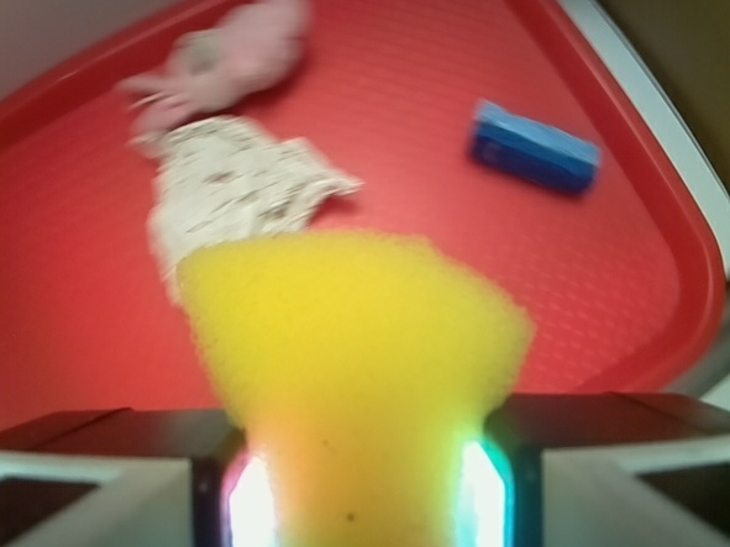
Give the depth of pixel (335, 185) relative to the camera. Looks like 197 millimeters.
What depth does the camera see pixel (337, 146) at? About 219 millimeters from the camera.
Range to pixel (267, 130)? Roughly 218 millimeters.
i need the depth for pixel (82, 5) The depth is 188 millimeters.
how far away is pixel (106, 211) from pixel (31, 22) It's about 102 millimeters.
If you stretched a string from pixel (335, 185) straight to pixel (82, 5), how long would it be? It's about 160 millimeters.
